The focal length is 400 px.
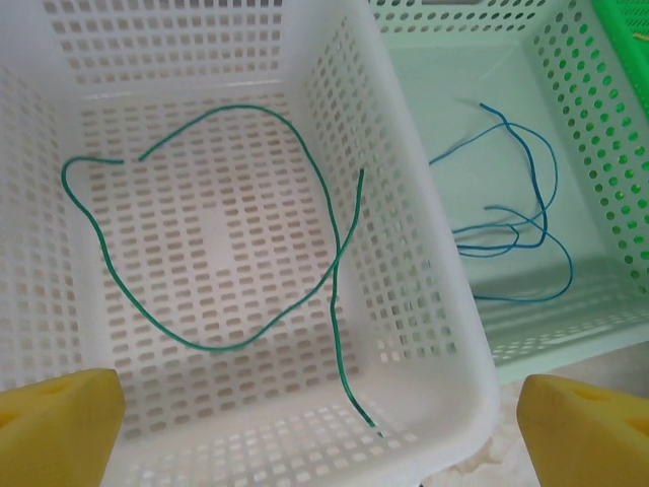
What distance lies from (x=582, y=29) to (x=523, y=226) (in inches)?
7.71

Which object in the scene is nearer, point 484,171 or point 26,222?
point 26,222

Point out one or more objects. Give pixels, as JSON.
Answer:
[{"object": "dark green cable", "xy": [334, 266]}]

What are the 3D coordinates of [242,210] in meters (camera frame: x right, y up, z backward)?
(-0.060, 0.029, -0.323)

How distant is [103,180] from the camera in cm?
30.7

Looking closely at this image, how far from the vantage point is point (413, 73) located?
40.3cm

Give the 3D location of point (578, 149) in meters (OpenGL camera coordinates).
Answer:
(0.264, 0.098, -0.400)

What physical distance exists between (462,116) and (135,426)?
39.4cm

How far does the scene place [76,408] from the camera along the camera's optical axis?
7.9 cm

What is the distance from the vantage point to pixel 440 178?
0.375 metres

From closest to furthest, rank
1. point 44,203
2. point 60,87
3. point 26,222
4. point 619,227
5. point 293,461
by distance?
point 293,461 < point 26,222 < point 44,203 < point 60,87 < point 619,227

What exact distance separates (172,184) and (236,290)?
3.93 inches

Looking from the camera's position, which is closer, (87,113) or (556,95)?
(87,113)

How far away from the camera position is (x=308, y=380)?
299 mm

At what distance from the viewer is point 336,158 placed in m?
0.322

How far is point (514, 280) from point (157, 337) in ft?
1.002

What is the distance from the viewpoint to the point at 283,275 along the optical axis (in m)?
0.315

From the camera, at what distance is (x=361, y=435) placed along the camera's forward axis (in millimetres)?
228
